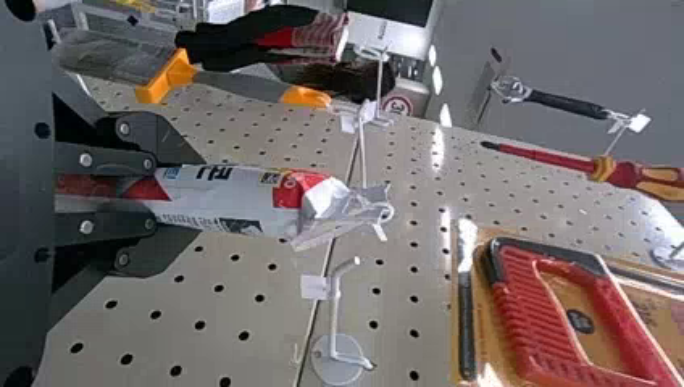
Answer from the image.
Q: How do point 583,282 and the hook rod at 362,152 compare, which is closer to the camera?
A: Point 583,282
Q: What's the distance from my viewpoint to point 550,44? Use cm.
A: Around 274.8 cm
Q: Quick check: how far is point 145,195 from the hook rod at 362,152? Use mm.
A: Around 289 mm
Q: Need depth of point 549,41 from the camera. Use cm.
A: Around 274.1 cm
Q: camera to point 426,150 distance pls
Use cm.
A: Around 45.6 cm
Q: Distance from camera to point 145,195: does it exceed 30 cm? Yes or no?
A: No
